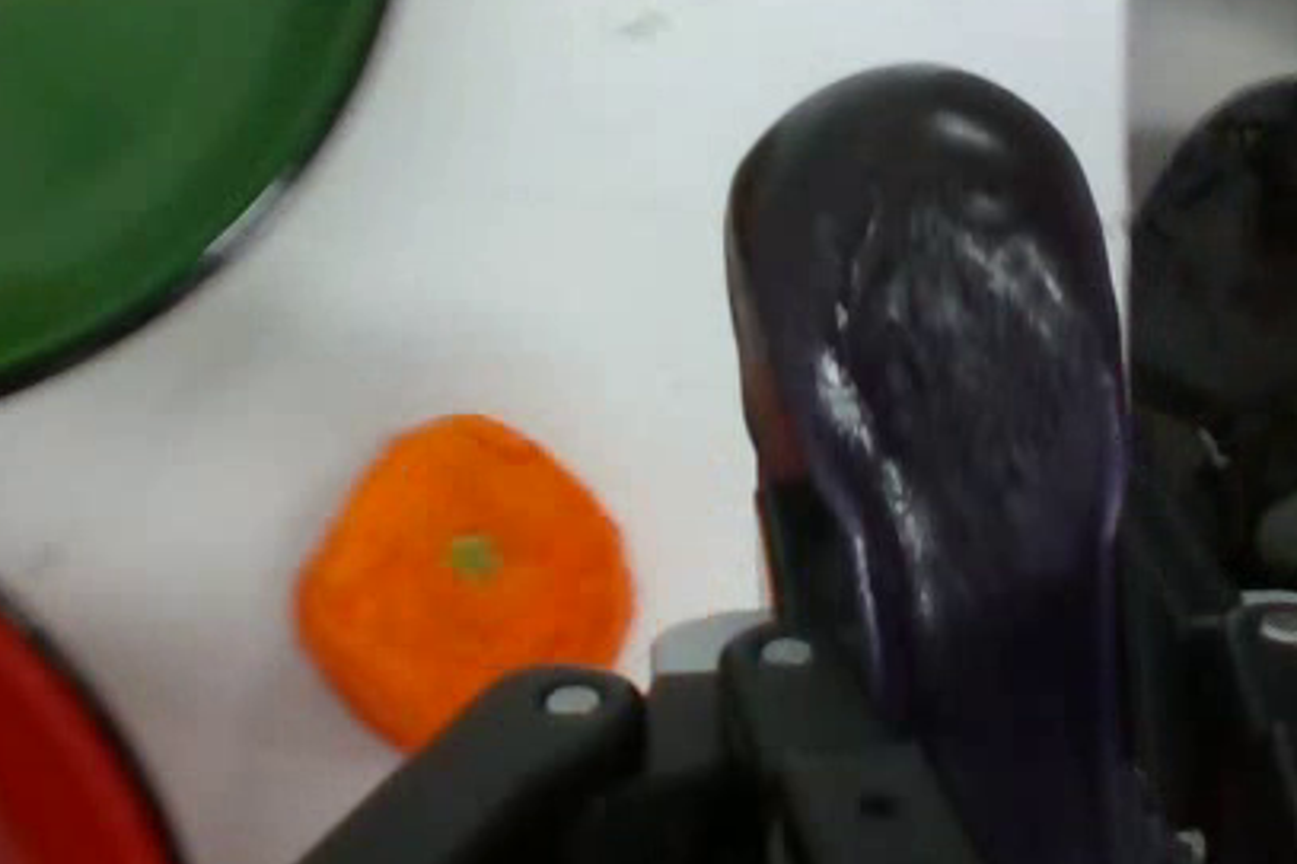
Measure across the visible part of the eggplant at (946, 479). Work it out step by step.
Physical span ≈ 3.5 cm
Endpoints: (764, 501), (1125, 458)
Span in pixels = sqrt((1125 - 764)^2 + (501 - 458)^2) = 364 px
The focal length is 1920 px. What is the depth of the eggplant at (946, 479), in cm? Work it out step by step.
Distance = focal length * physical span / span in pixels = 1920 * 3.5 / 364 = 18.5 cm
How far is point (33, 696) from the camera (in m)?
0.316
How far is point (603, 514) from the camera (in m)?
0.329
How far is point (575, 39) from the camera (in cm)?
39.2
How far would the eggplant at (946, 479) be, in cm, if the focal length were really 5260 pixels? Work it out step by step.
Distance = focal length * physical span / span in pixels = 5260 * 3.5 / 364 = 50.6 cm
